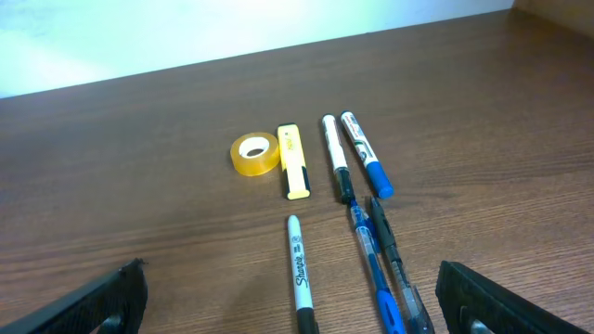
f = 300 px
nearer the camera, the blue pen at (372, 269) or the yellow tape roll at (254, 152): The blue pen
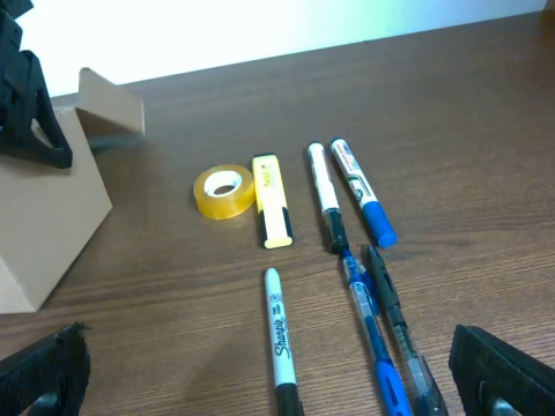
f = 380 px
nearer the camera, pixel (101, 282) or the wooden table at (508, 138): Pixel (101, 282)
